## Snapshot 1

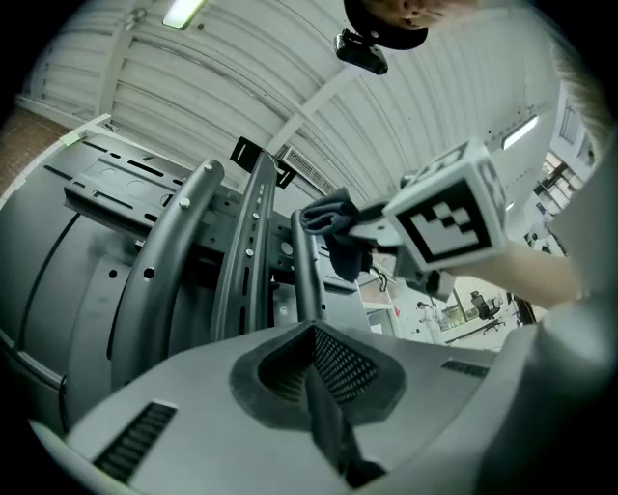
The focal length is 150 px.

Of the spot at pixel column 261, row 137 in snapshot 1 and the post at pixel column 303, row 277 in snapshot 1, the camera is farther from the spot at pixel column 261, row 137 in snapshot 1.
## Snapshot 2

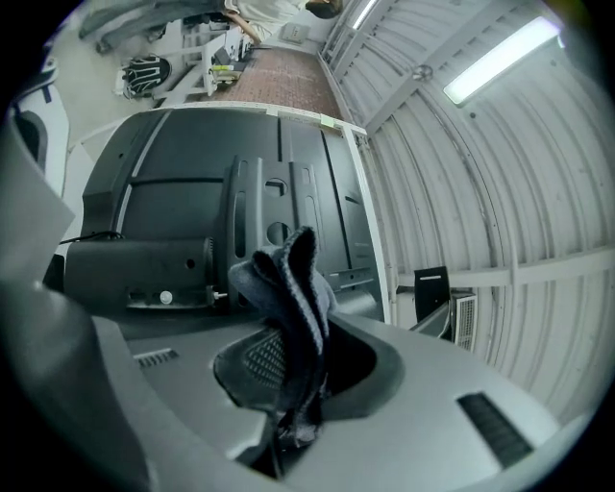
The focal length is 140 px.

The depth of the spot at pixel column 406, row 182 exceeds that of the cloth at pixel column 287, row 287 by 4.3 ft.
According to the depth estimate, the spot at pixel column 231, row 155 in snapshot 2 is 0.8 ft from the camera.
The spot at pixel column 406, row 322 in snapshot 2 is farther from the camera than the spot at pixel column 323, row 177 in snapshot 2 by 2.5 ft.
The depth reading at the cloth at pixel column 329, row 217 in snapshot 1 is 0.6 ft.
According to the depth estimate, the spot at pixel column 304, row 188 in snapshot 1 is 4.9 ft from the camera.
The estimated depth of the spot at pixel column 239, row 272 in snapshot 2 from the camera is 0.3 ft.
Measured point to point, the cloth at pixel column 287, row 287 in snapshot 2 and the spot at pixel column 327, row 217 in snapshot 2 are 0.8 ft apart.
